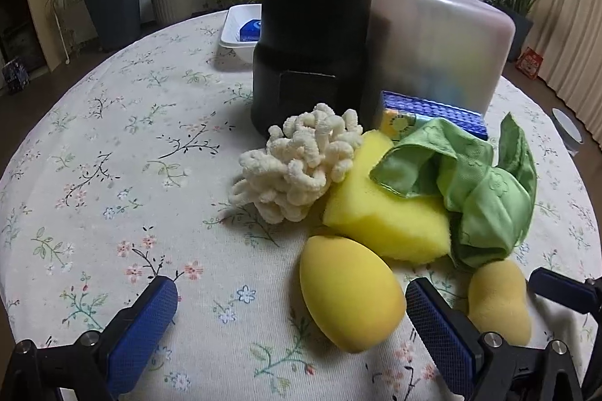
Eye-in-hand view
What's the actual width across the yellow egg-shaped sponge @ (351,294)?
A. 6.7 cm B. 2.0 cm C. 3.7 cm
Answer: C.
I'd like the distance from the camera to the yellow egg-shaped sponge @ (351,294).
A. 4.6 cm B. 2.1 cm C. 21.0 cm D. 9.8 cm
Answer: D.
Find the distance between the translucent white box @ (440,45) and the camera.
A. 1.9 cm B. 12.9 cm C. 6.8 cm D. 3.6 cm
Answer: B.
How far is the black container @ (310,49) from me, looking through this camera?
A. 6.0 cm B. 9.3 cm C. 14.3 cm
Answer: C.
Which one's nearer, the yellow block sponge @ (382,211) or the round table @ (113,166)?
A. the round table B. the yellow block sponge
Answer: B.
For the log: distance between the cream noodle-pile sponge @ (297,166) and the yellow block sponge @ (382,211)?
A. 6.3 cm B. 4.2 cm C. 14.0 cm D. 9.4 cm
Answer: B.
